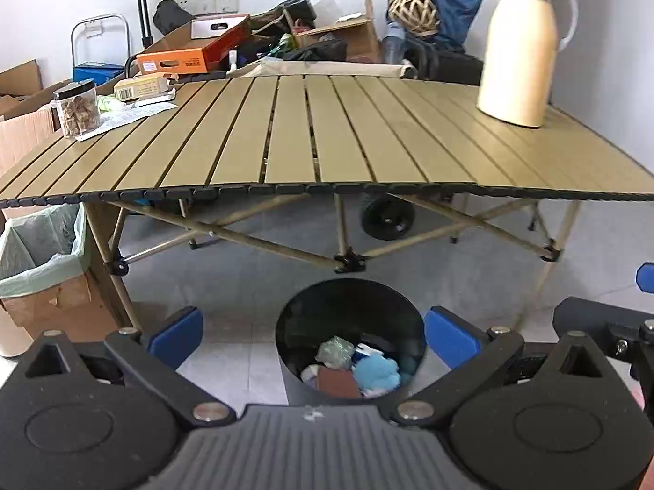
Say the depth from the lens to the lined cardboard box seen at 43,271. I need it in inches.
18.4 in
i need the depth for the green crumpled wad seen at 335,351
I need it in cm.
61.8 cm
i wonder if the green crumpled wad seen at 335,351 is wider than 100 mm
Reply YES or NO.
NO
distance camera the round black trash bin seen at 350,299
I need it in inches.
23.2 in
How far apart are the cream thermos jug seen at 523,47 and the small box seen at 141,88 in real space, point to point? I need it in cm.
79.5 cm
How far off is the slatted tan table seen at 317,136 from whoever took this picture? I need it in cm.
47.4 cm
